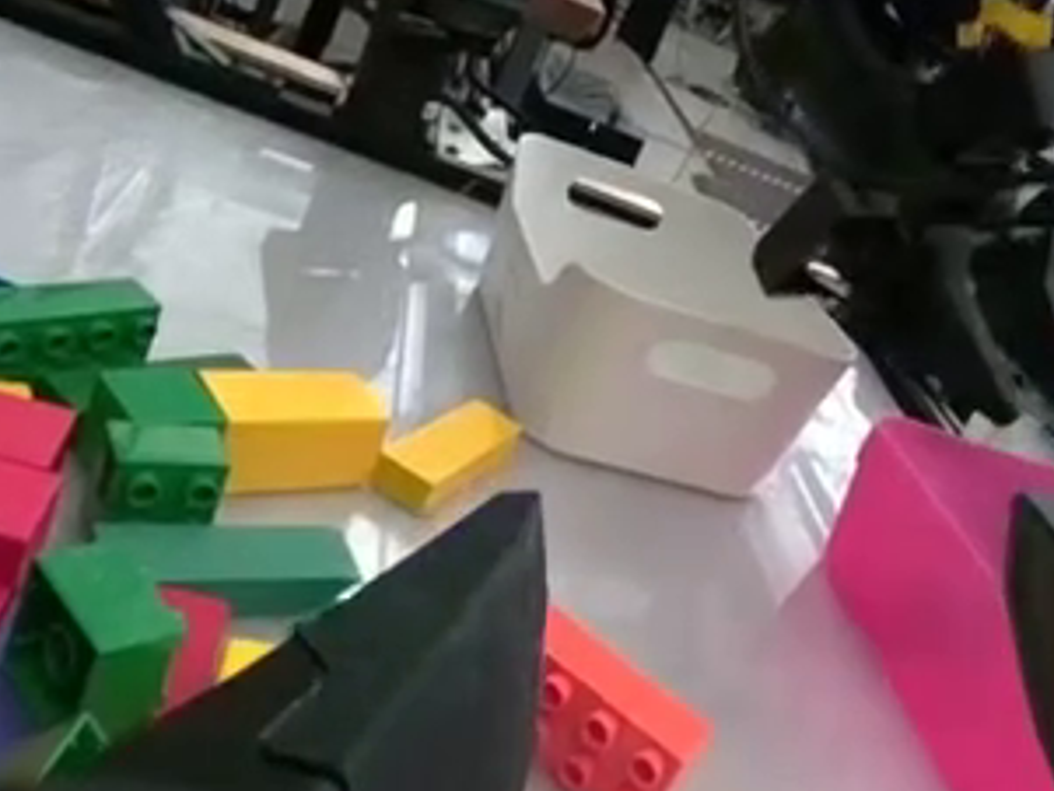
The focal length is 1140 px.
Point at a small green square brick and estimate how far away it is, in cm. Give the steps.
Position in the image: (92, 638)
Opposite edges: (18, 618), (165, 665)
Apparent size = sqrt((165 - 18)**2 + (665 - 618)**2) = 154 px
Actual size ~ 3.4 cm
Depth = focal length * actual size / apparent size = 1140 * 3.4 / 154 = 25.2 cm
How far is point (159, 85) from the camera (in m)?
0.671
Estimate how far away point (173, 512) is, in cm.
31.9
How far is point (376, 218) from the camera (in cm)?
63.3
